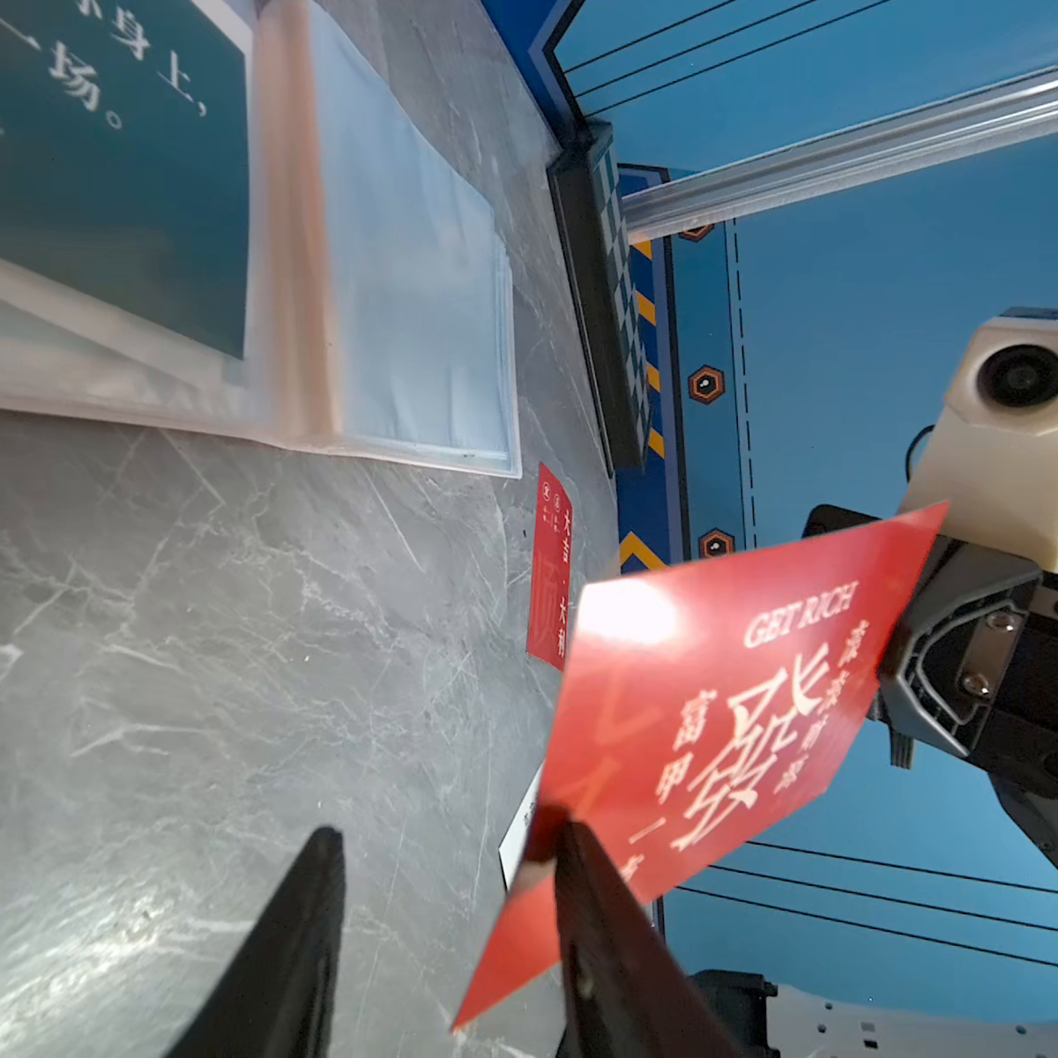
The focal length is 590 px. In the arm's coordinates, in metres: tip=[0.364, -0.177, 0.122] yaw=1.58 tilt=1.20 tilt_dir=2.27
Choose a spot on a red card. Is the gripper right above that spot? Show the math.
Red card: at (554, 516)
Spot straight below the gripper: (457, 854)
Offset right in the picture ≈ 0.374 m
Offset up in the picture ≈ 0.118 m
Picture right, in the arm's axes = (cos(yaw), sin(yaw)) = (cos(1.58), sin(1.58)) = (-0.009, 1.000)
Picture up, in the arm's axes = (-sin(yaw), cos(yaw)) = (-1.000, -0.009)
Move = offset right · picture right + offset up · picture up = 0.374 · (-0.009, 1.000) + 0.118 · (-1.000, -0.009) = (-0.121, 0.373) m
New position = tip + move = (0.364, -0.177) + (-0.121, 0.373) = (0.243, 0.196) m
Distance to move = √((-0.121)² + 0.373²) = 0.392 m
Lined up (within 0.02 m)? 0.392 ≥ 0.02, so no
